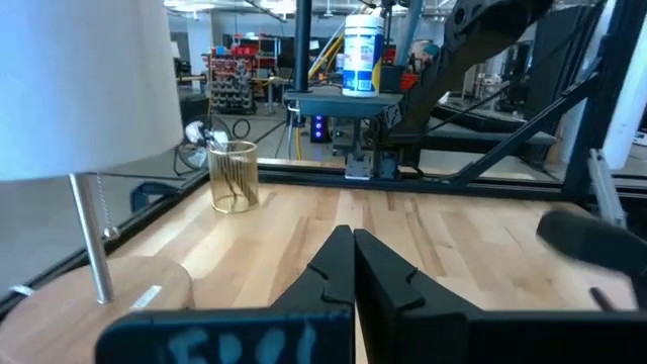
What's the depth of the spot at pixel <350, 277> in this frame, in centimeters? Round it. Don't use digits.
seven centimetres
does the spot at pixel <372, 54> sit closer to the lens than the spot at pixel <85, 177> does
Yes or no?
no
Compared to the spot at pixel <246, 222>, how much farther from the lens is the spot at pixel <444, 195>, in centimeters? Round it. Don't use digits.
fourteen centimetres
